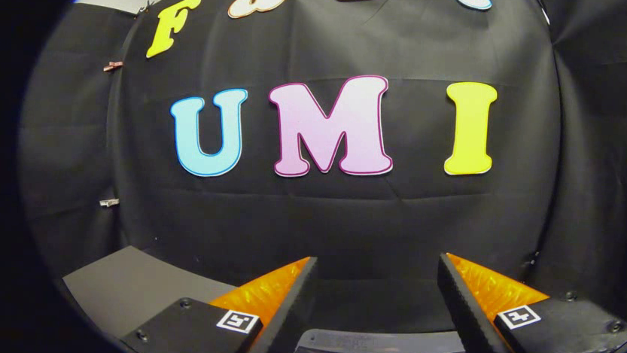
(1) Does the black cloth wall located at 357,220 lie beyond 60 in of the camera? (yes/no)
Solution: No.
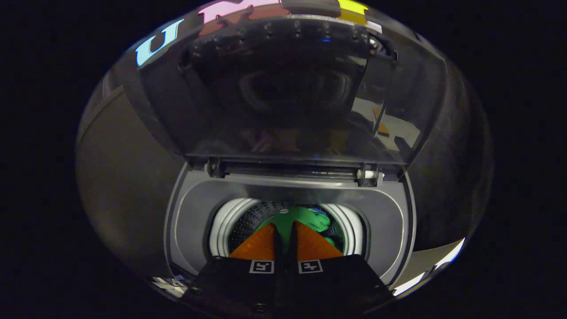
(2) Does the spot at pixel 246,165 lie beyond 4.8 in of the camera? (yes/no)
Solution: Yes.
